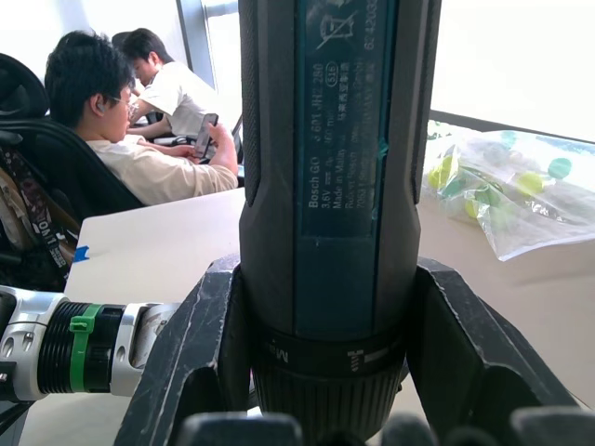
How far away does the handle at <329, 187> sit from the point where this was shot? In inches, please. roughly 2.4 in
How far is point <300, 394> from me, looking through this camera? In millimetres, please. roughly 75 mm
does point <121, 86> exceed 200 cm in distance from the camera no
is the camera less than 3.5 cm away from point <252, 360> no
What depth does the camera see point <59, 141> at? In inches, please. roughly 32.3 in
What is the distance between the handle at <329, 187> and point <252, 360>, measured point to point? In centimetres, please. roughly 4.5 cm
